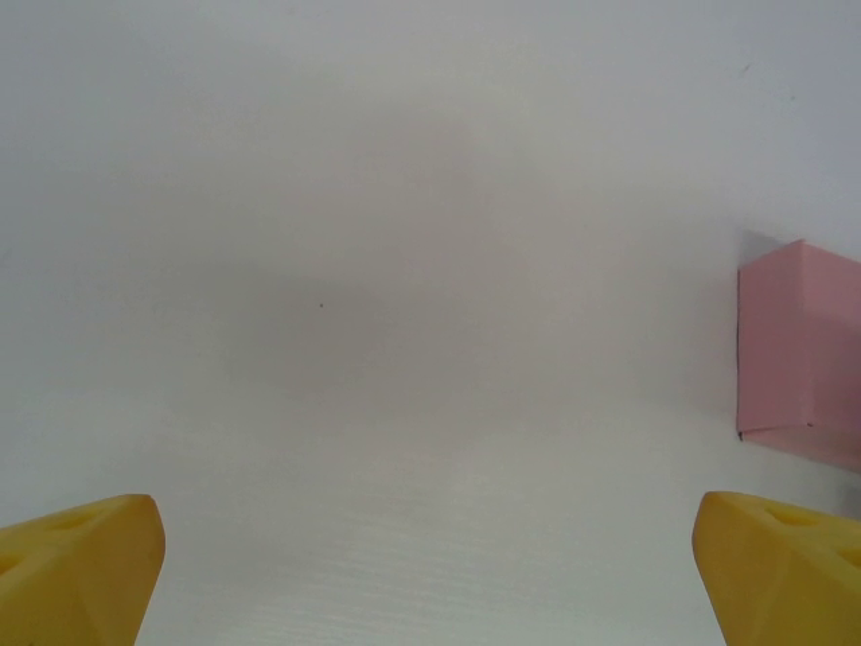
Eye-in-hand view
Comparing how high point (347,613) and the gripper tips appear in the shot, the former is lower.
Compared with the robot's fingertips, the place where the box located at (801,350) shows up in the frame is higher.
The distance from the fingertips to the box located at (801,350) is 24.7 cm.
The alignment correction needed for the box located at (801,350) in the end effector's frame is 18.1 cm right and 5.4 cm down.
